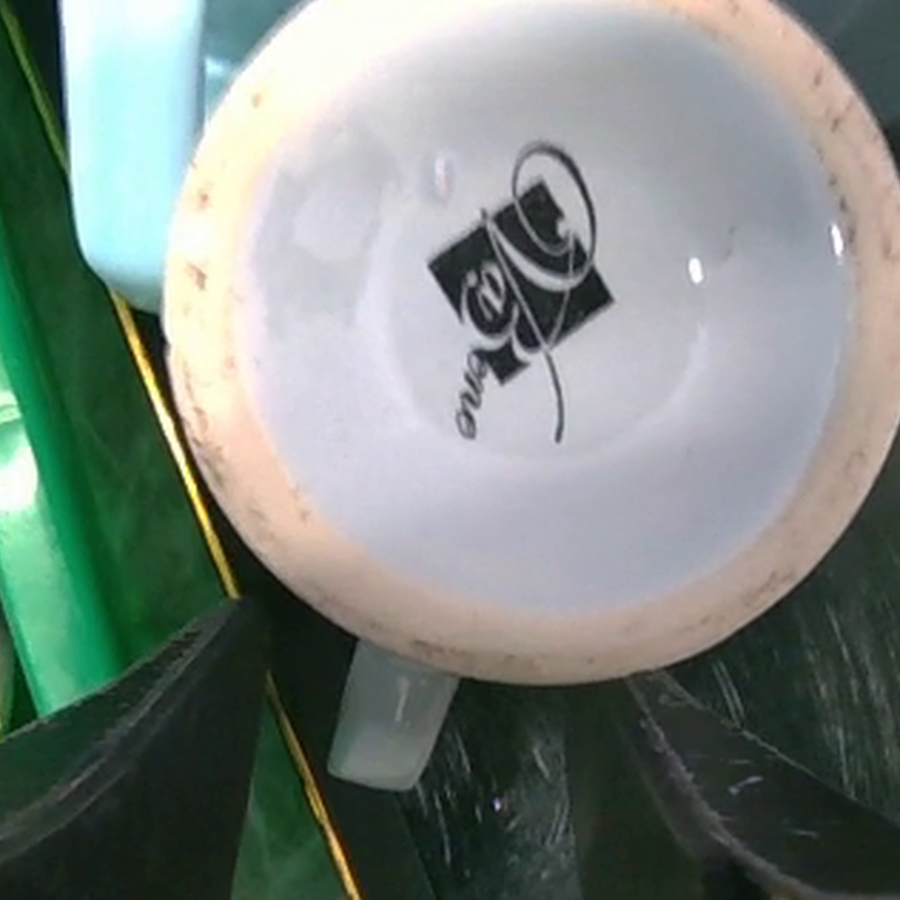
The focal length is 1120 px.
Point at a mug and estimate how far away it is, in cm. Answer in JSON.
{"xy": [545, 309], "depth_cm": 10.4}
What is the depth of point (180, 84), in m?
0.12
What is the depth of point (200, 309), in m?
0.10
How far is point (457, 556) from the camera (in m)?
0.10
